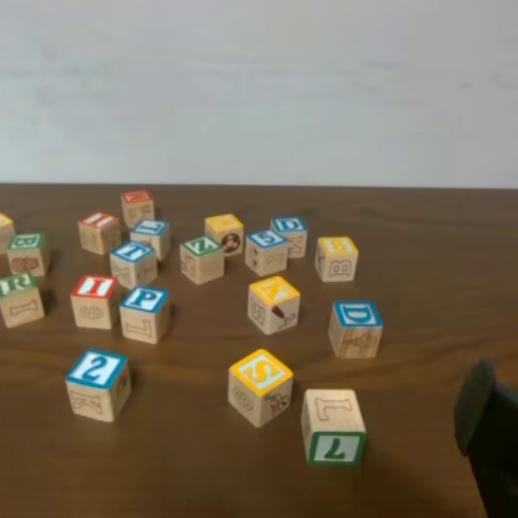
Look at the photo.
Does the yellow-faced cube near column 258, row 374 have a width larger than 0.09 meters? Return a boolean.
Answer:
False
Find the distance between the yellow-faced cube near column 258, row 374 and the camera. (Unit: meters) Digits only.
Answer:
0.282
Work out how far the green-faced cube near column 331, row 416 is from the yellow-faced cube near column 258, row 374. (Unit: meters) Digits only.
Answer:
0.048
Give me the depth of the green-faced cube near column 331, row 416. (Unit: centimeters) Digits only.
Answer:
25.9
